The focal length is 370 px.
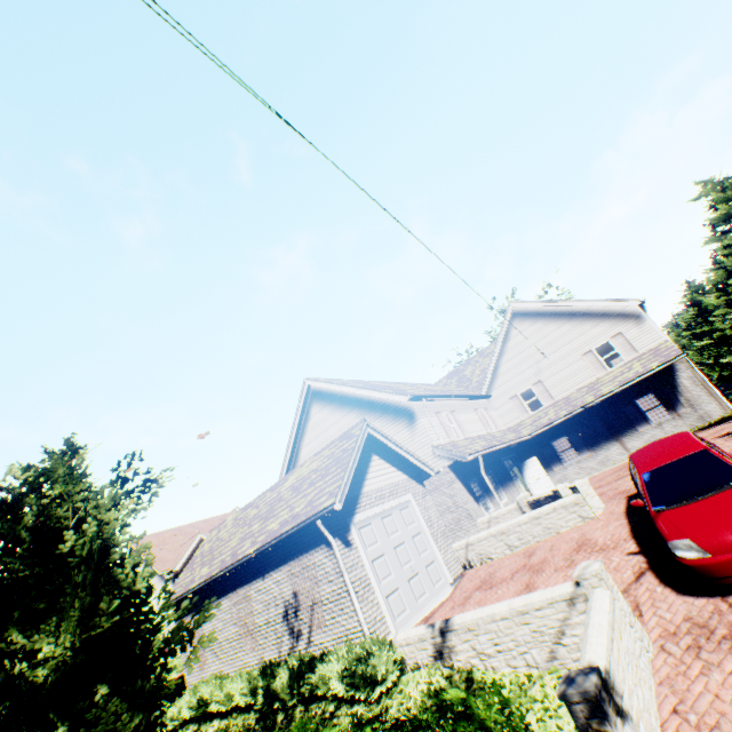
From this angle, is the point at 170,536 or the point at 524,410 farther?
the point at 170,536

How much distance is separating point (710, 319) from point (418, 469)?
40.9 meters

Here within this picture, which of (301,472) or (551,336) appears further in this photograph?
(551,336)

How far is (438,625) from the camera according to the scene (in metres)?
7.85

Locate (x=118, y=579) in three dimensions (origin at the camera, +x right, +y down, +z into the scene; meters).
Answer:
(-2.46, 2.12, 3.64)

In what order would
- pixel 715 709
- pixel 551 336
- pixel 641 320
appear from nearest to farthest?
pixel 715 709
pixel 641 320
pixel 551 336

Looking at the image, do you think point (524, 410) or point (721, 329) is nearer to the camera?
point (524, 410)

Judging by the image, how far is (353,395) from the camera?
19.4m

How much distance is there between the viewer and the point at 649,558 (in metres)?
7.70

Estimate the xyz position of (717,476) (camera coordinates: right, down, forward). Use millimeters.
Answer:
(6550, 2056, 6816)

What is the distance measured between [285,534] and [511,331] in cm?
1977

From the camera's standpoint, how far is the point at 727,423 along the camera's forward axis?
14203mm

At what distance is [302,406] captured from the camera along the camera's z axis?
831 inches

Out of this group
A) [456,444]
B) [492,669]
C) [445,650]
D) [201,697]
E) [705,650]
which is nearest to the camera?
[705,650]

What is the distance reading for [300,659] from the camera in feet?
31.2

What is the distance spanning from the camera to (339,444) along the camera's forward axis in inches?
503

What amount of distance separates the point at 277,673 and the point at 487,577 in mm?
6480

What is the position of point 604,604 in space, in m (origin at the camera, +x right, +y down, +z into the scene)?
(3.69, 3.69, 5.66)

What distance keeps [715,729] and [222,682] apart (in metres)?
12.6

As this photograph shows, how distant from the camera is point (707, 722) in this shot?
4.38 m

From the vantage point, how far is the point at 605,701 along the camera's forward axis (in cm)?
405

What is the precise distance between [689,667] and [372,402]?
1437 cm

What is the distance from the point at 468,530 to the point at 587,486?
5.97m
